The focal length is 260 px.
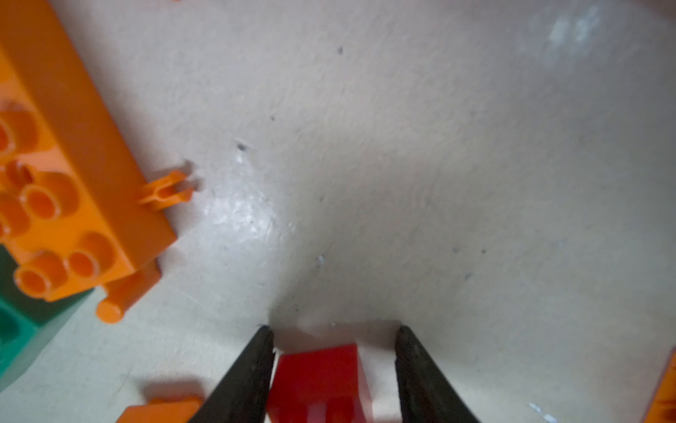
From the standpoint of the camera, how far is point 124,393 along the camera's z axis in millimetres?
116

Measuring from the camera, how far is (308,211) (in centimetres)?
8.5

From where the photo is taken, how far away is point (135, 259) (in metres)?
0.07

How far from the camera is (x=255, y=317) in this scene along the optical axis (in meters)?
0.10

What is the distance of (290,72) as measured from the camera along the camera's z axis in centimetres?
7.1

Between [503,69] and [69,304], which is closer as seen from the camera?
[503,69]

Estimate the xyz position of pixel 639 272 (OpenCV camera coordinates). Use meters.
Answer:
(0.102, 0.019, 0.089)

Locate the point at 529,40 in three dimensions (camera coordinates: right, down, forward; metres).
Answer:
(0.051, -0.043, 0.068)

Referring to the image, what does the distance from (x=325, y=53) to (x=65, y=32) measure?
72 millimetres

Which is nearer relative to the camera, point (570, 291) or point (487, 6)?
point (487, 6)

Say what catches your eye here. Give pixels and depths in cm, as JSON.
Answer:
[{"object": "small red brick", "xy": [316, 385], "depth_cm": 8.9}, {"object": "long orange brick", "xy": [63, 165], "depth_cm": 6.5}]

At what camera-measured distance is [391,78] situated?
7.1 centimetres

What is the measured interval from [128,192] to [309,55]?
6.5 centimetres

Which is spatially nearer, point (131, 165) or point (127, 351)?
point (131, 165)

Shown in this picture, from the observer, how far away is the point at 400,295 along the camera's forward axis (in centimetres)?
9.5

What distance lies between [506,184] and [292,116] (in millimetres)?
68

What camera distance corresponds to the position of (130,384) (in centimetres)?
11.4
